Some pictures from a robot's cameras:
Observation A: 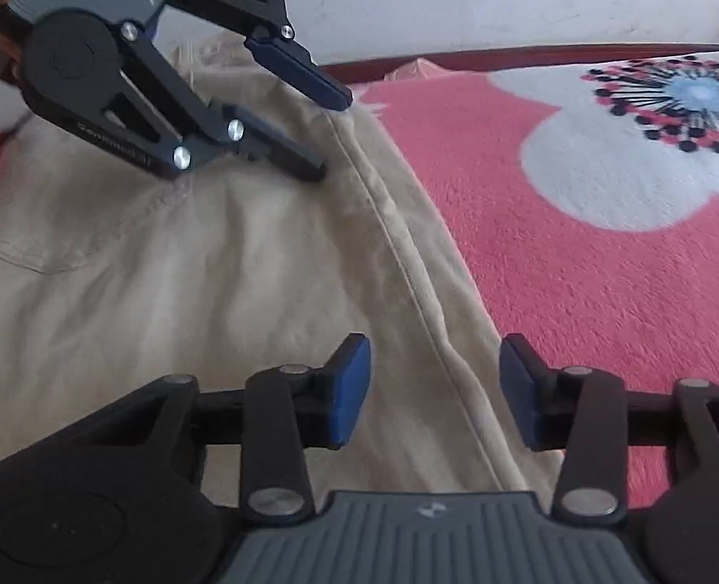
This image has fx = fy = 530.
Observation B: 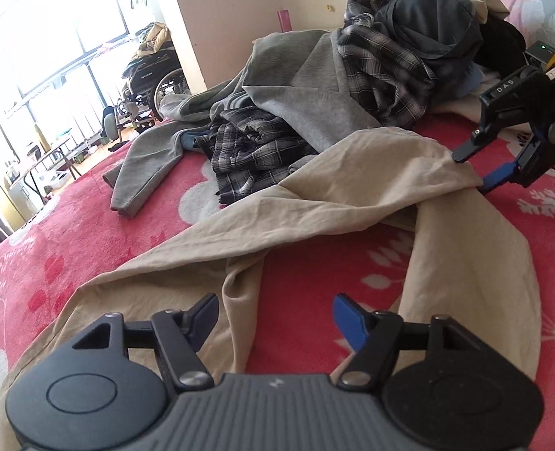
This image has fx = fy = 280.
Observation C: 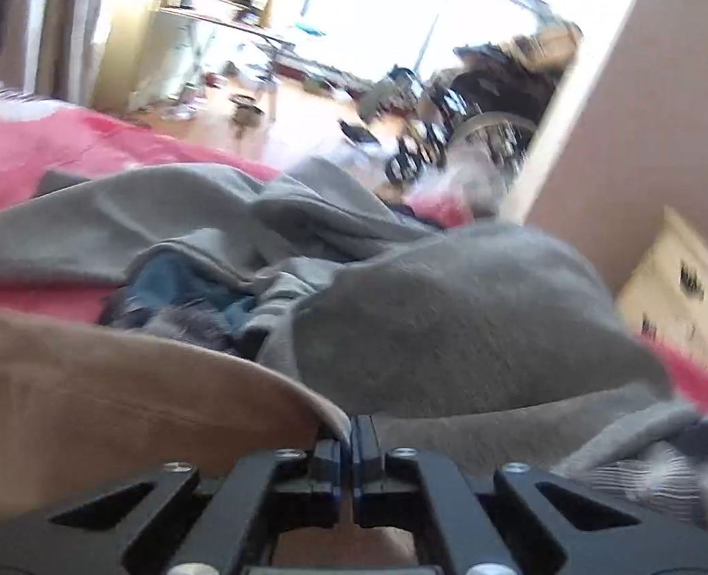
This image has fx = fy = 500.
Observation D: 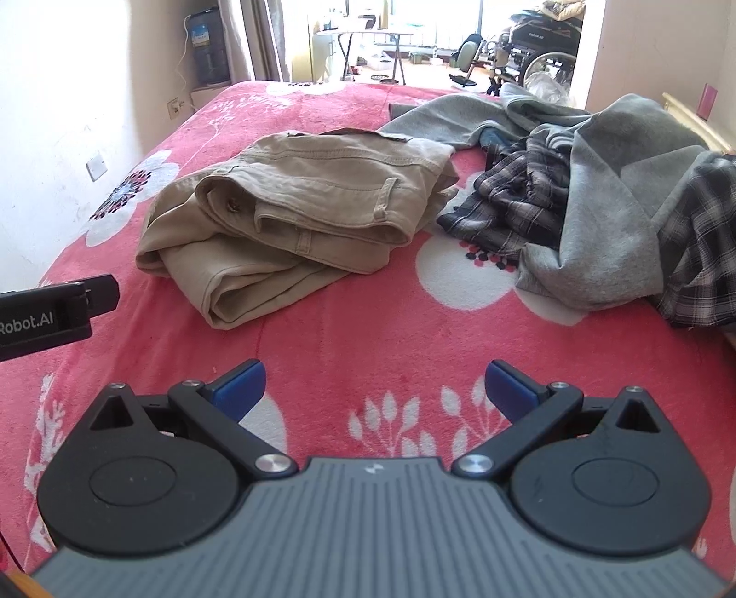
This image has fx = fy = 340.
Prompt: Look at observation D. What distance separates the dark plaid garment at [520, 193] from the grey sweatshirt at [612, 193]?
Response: Approximately 109 mm.

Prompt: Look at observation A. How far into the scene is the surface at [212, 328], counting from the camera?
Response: Approximately 182 mm.

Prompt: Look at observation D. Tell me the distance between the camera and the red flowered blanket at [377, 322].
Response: Approximately 272 mm.

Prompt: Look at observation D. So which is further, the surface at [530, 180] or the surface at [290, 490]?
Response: The surface at [530, 180].

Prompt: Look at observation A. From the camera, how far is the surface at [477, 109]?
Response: Approximately 256 mm.

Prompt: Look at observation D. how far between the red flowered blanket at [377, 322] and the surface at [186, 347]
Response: Approximately 163 mm.

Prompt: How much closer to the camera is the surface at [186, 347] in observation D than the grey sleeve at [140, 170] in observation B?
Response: 166 mm.

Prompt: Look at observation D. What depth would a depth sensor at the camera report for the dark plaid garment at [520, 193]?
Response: Approximately 344 mm.

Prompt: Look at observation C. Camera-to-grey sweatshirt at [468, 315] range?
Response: Approximately 244 mm.

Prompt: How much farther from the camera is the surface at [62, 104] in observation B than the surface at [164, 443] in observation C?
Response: 1904 mm.

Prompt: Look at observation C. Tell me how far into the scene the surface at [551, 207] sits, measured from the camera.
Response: Approximately 1396 mm.

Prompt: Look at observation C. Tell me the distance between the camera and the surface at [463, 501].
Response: Approximately 76 mm.

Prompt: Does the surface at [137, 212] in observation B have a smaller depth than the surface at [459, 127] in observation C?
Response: Yes.

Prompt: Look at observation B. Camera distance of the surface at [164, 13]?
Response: Approximately 1291 mm.

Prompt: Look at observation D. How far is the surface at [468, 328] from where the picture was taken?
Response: Approximately 267 mm.

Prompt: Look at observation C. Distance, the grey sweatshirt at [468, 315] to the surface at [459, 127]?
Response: Approximately 1735 mm.

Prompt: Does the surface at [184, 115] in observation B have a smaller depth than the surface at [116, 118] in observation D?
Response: Yes.

